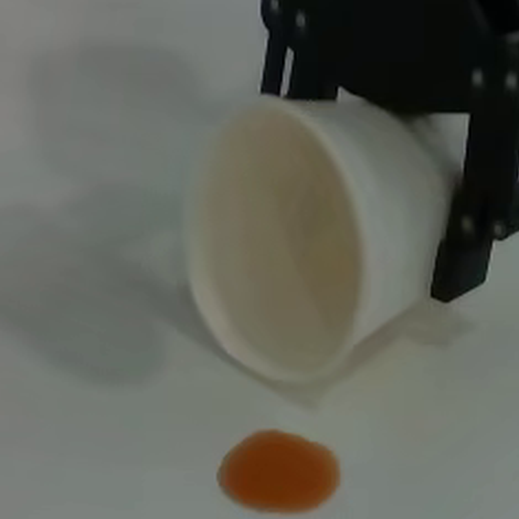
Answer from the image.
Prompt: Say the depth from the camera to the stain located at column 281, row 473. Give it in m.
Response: roughly 0.353 m

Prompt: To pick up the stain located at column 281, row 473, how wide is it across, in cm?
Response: roughly 3.2 cm

